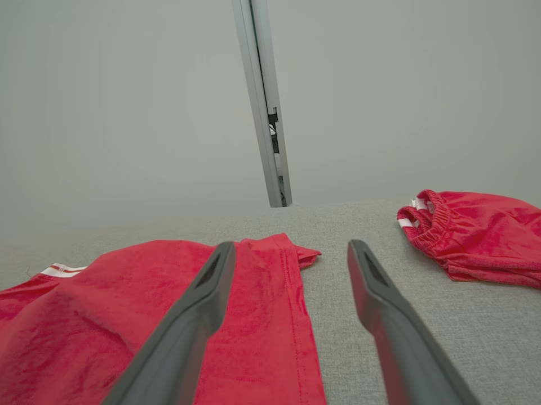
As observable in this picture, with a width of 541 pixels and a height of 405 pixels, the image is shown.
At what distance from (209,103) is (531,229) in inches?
25.82

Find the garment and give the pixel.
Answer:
(113, 320)

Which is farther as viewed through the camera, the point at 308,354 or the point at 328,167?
the point at 328,167

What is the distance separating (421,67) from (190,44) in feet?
1.731

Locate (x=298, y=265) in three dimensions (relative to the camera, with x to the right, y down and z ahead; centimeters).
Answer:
(2.8, 6.6, 28.8)

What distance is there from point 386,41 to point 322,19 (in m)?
0.148

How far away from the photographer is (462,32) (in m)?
0.572

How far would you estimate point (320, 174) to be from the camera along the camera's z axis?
754 millimetres

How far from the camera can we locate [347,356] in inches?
8.18

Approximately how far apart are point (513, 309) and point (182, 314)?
0.280 metres

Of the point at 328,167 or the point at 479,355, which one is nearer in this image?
the point at 479,355

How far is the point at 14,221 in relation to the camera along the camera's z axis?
0.912 meters

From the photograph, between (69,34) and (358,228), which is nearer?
(358,228)

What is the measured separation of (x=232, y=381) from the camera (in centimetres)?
19.2

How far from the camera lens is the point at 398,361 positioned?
2.43 inches

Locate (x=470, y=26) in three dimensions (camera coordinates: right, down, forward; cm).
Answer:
(42.9, -38.0, 56.4)

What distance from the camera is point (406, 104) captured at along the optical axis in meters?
0.650

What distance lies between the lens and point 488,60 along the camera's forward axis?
0.587 m
